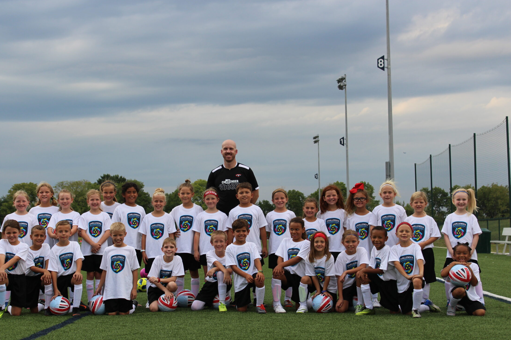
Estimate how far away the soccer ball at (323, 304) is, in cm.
572.7
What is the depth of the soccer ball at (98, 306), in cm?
589.1
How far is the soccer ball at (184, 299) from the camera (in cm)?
640.2
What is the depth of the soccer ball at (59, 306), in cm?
578.5
